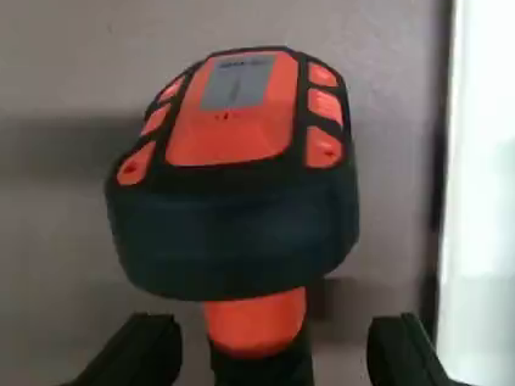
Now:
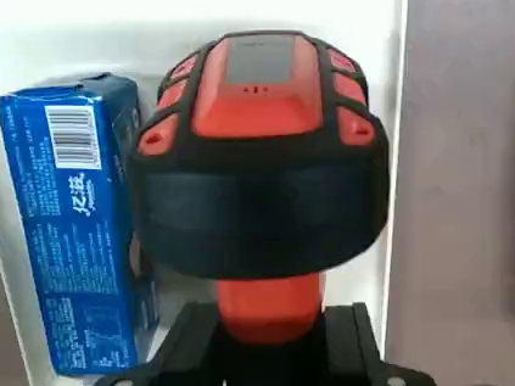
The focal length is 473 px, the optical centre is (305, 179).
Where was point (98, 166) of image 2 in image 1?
out of view
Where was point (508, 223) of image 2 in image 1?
out of view
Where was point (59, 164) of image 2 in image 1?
out of view
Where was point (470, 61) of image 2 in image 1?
out of view
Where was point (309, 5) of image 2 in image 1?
out of view
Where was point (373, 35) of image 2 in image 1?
out of view
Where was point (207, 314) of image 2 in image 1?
on the gripper
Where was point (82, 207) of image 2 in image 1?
out of view
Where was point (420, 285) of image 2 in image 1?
out of view
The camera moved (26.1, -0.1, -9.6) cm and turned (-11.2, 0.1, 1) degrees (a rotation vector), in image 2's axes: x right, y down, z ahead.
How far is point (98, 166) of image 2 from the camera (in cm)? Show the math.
Same point in image 1: out of view, so can't triangulate
Depth by eye ≈ 24.2 cm
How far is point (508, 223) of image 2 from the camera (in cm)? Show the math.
Same point in image 1: out of view, so can't triangulate
Depth by eye ≈ 31.5 cm
